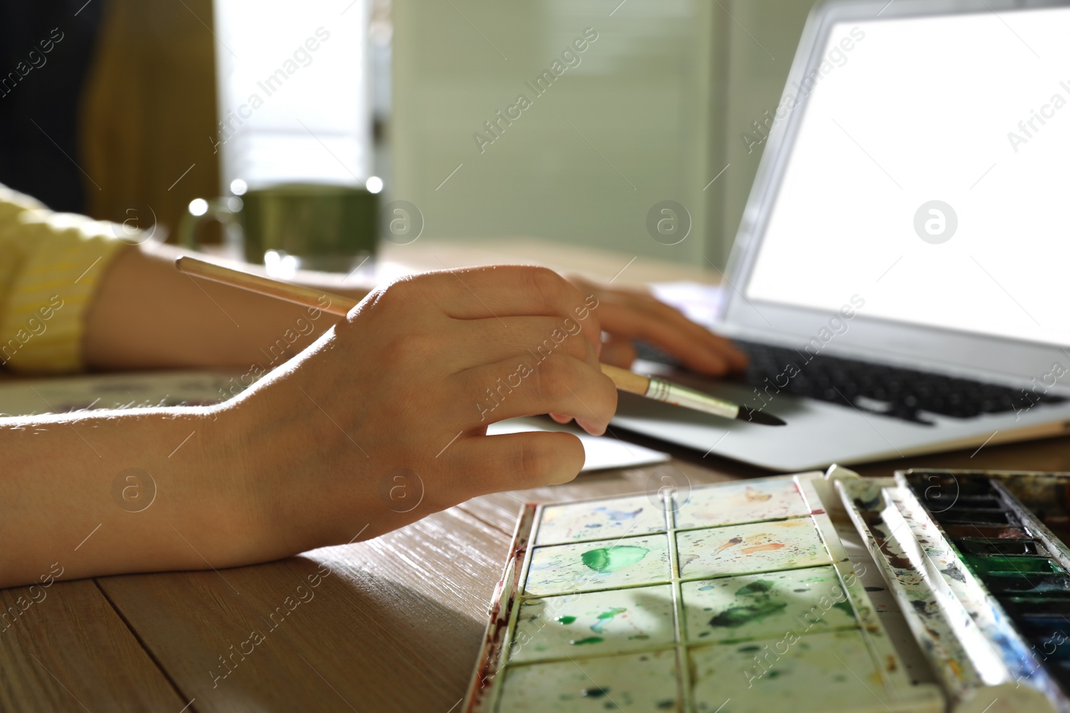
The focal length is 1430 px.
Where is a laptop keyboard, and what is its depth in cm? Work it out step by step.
Location: (871, 385)
Edge pixels: (636, 347), (1060, 401)
Apparent size = √((1060 − 636)² + (401 − 347)²) = 427 px
Actual size ≈ 17.5 cm
Distance from the camera = focal length × actual size / apparent size = 1430 × 17.5 / 427 = 58.6 cm
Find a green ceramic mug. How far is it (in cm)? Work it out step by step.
Location: (294, 226)
Edge pixels: (181, 222), (378, 229)
Apparent size = √((378 − 181)² + (229 − 222)²) = 197 px
Actual size ≈ 11.1 cm
Distance from the camera = focal length × actual size / apparent size = 1430 × 11.1 / 197 = 80.6 cm
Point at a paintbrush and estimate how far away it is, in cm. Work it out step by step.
Location: (346, 304)
Edge pixels: (174, 261), (782, 423)
Apparent size = √((782 − 174)² + (423 − 261)²) = 629 px
Actual size ≈ 20.2 cm
Distance from the camera = focal length × actual size / apparent size = 1430 × 20.2 / 629 = 45.9 cm
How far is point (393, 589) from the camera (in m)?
0.420
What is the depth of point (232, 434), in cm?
44.6
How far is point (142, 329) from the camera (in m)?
0.660
